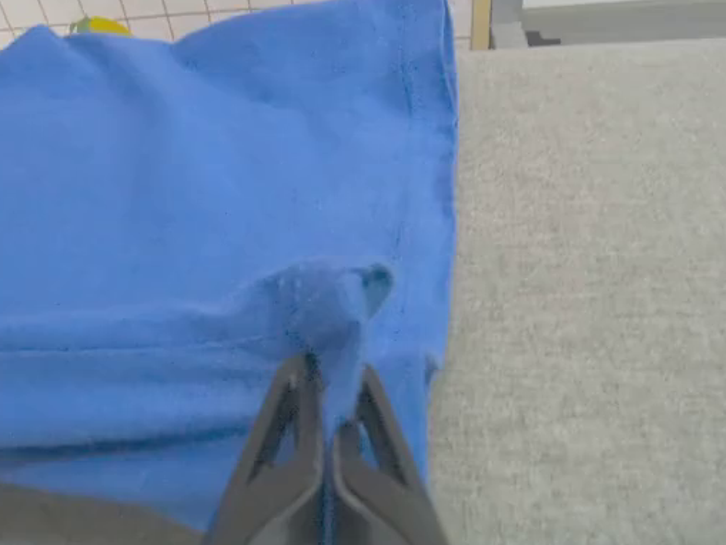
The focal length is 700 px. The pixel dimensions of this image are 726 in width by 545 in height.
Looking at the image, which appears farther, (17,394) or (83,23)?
(83,23)

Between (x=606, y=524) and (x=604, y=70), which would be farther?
(x=604, y=70)

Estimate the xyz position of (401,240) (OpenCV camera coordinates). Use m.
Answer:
(0.009, -0.008, 0.184)

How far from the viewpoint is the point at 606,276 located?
0.195m

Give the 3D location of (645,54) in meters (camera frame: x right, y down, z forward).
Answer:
(0.110, -0.085, 0.292)

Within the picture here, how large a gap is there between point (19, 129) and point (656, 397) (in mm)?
197

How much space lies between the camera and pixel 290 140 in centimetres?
21.1

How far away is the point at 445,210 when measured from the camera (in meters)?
0.198

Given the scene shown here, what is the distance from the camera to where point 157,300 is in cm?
16.6

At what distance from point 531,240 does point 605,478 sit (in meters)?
0.076

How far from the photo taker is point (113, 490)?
13.6 centimetres

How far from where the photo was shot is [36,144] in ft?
0.689

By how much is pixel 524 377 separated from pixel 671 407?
0.032 m

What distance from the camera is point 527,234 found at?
8.18 inches

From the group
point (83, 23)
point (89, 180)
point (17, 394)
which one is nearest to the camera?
point (17, 394)

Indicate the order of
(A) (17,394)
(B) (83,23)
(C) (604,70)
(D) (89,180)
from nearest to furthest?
1. (A) (17,394)
2. (D) (89,180)
3. (C) (604,70)
4. (B) (83,23)

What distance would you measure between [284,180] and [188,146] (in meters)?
0.032

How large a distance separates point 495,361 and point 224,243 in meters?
0.074

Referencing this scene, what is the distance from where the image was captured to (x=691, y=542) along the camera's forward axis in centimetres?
14.0

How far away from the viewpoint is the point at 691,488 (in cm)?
14.8

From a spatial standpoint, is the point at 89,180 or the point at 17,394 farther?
the point at 89,180

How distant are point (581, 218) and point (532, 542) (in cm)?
10.4

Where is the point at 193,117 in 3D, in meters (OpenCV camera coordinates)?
(-0.052, -0.047, 0.214)
